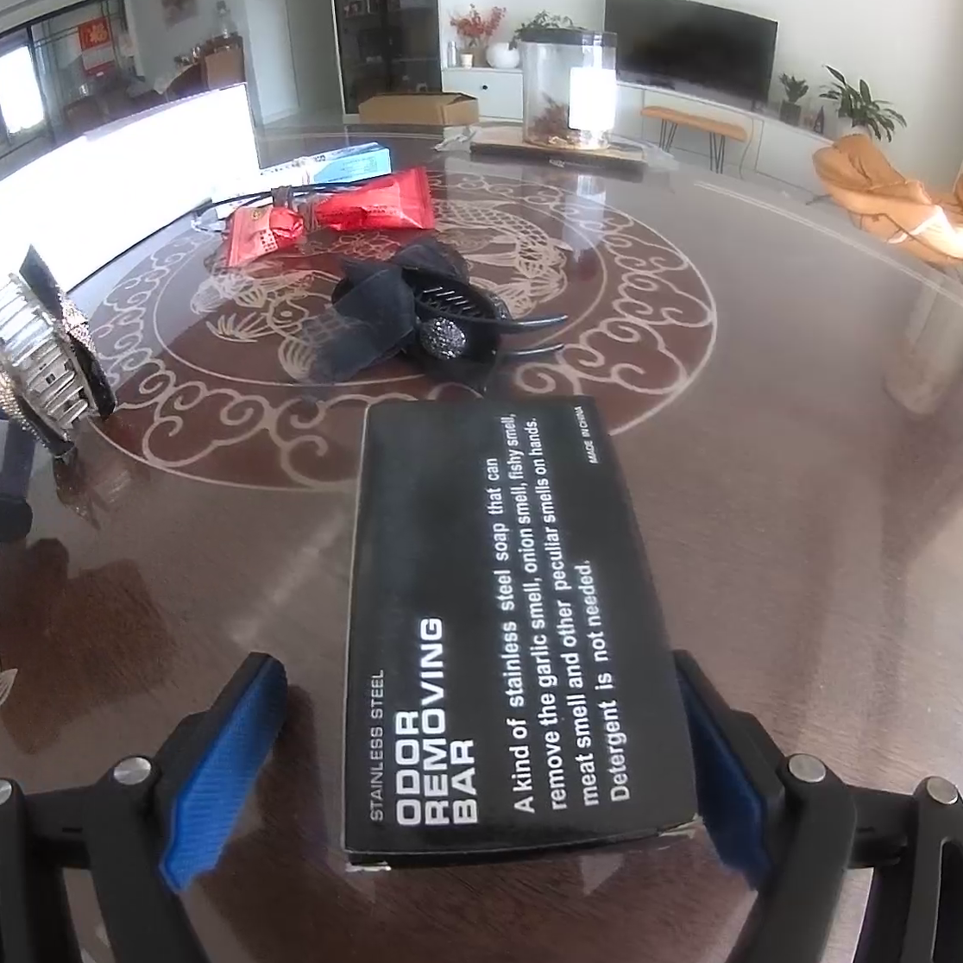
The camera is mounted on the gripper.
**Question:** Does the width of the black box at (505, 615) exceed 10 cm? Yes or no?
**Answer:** No

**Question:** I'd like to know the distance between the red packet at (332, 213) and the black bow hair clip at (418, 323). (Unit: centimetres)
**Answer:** ~14.4 cm

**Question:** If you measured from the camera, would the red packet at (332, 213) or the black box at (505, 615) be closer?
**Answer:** The black box

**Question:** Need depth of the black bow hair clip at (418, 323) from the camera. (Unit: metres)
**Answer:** ~0.184 m

